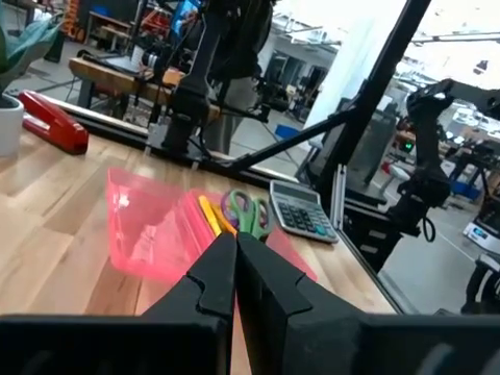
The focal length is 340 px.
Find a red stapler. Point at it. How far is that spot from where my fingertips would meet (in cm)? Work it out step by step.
Where the fingertips would meet: at (240, 249), depth ≈ 11.0 cm
Red stapler: at (48, 123), depth ≈ 61.3 cm
Forward = object depth - fingertip depth = 61.3 - 11.0 = 50.3 cm
Right of the fingertips ≈ -30.4 cm
Down from the fingertips ≈ -14.1 cm
Straight-line distance = sqrt(forward^2 + right^2 + down^2) = sqrt(50.3^2 + (-30.4)^2 + (-14.1)^2) = 60.4 cm
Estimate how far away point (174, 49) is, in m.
1.77
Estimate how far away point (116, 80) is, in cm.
172.0
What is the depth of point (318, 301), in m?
0.06
